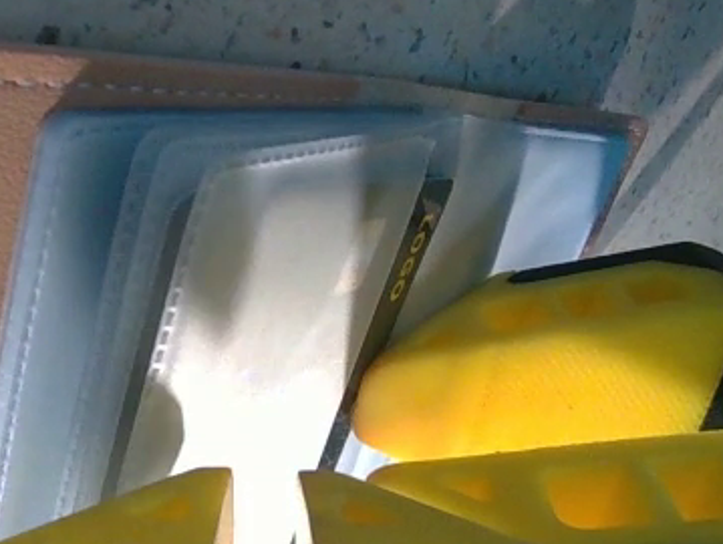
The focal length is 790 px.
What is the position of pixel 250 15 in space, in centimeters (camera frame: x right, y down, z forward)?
(-1.3, -2.9, 8.7)

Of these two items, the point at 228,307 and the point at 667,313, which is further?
the point at 667,313

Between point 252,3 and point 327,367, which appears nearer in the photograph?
point 252,3

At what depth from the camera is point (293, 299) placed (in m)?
0.105

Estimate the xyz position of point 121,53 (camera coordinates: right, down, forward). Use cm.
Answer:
(-2.3, -2.1, 7.3)

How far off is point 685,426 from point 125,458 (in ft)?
0.311

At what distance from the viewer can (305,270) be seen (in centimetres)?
10.4

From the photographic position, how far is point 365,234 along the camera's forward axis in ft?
0.365

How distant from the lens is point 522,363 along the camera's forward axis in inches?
5.25

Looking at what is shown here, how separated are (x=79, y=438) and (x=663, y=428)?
3.87 inches

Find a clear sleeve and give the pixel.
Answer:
(274, 287)

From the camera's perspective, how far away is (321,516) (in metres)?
0.078

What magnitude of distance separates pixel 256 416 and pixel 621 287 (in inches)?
2.72

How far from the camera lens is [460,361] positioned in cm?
13.3

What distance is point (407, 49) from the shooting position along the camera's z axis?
11.3 centimetres

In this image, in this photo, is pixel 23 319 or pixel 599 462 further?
pixel 599 462

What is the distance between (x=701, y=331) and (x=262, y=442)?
0.072 m

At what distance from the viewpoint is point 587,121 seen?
156 mm
